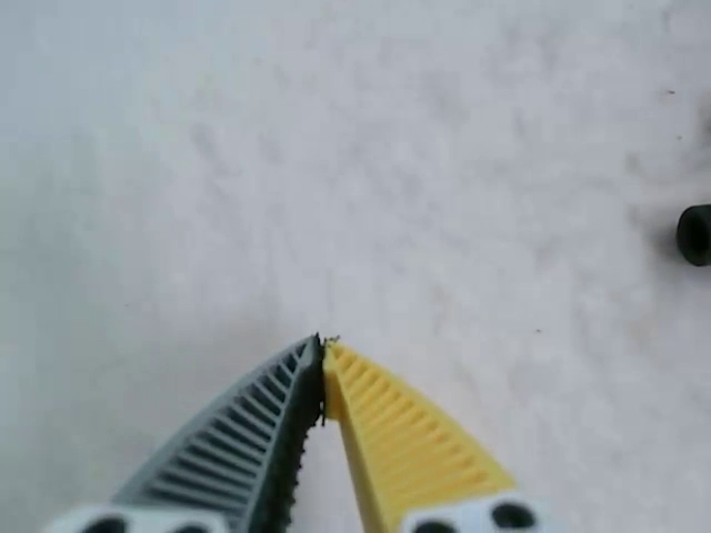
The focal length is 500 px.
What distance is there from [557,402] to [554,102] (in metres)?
0.10

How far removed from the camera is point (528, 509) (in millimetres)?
75

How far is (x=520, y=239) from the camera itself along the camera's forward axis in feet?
0.52

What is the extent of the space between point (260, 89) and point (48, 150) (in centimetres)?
8.4

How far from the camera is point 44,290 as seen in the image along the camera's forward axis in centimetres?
17.4

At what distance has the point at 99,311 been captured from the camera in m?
0.17

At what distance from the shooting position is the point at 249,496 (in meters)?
0.08

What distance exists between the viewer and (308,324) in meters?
0.16

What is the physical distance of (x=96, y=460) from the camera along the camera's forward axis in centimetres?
15.6

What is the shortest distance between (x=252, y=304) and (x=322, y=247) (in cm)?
3.0

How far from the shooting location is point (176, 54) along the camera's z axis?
195mm

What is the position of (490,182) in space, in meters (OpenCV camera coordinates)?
(0.044, -0.028, 0.164)

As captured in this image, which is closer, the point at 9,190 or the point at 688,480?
the point at 688,480

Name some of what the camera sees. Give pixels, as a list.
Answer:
- black sleeve (698,235)

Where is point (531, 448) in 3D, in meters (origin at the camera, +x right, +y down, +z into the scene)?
(0.049, 0.050, 0.142)

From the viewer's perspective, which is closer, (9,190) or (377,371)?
(377,371)

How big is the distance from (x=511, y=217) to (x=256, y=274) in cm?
8.5
